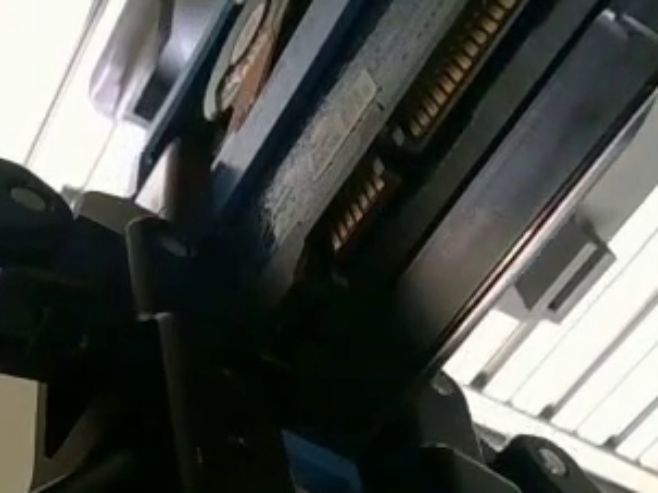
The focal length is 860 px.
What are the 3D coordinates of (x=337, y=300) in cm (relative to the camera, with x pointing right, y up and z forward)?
(0.1, -0.7, 11.4)

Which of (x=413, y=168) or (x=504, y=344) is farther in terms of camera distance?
(x=504, y=344)

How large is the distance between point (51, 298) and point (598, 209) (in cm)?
28.5

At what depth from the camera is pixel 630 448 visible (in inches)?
16.96

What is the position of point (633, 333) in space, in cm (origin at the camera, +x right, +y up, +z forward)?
(13.2, -3.8, 39.3)

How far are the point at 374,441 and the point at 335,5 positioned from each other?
64 millimetres

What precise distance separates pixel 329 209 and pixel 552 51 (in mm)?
33

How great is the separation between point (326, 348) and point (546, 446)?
0.036 meters

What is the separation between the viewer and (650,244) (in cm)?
36.9

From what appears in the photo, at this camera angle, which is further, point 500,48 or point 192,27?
point 192,27

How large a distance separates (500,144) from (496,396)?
1.045 feet

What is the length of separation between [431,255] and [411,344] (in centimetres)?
1.2

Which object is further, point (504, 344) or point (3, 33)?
point (504, 344)

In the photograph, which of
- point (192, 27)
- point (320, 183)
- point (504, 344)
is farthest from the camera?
point (504, 344)

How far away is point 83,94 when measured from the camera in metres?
0.315

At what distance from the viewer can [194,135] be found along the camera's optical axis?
18.0 centimetres

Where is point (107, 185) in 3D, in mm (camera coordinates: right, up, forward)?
(-88, 24, 336)

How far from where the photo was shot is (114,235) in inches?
4.70

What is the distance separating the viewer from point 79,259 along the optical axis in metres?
0.112

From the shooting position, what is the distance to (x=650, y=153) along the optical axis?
1.118ft

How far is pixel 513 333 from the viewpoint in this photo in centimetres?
38.9

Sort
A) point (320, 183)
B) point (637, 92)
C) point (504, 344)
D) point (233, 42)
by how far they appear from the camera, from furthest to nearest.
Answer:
point (504, 344), point (233, 42), point (320, 183), point (637, 92)

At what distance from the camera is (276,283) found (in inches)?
4.61
